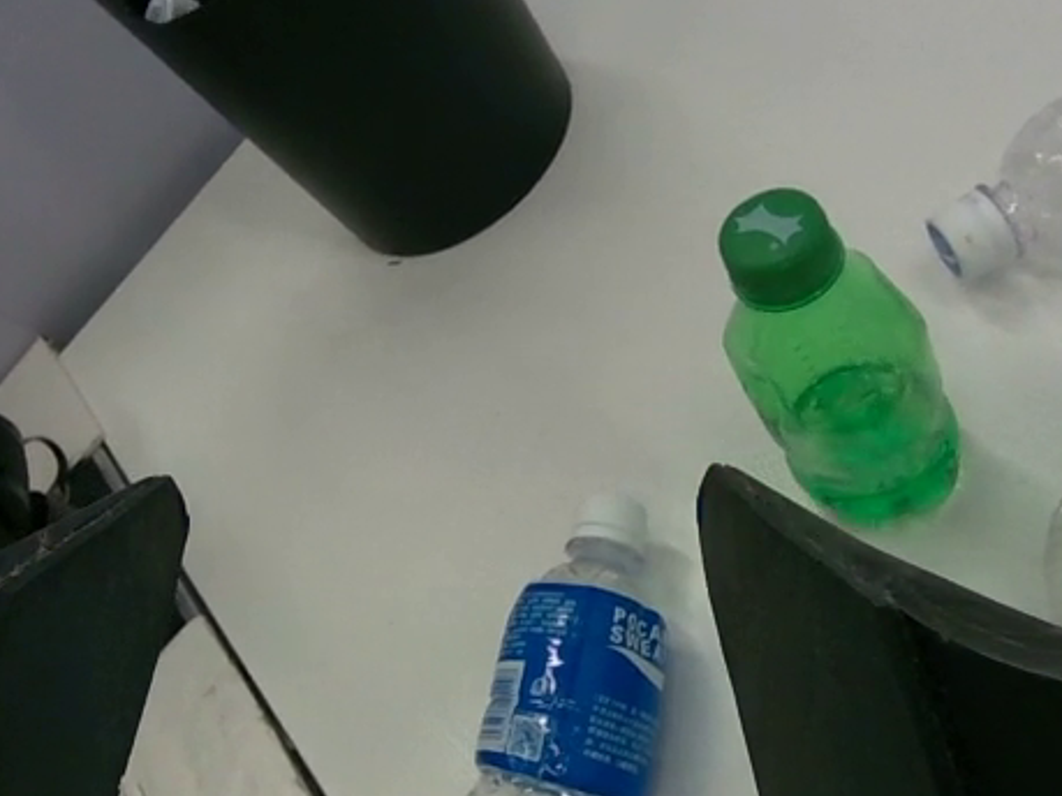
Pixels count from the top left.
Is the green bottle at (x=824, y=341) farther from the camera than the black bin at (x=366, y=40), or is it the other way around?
The black bin
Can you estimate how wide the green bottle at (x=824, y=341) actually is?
About 5.5 centimetres
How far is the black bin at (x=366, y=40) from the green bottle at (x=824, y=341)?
About 28.9 centimetres
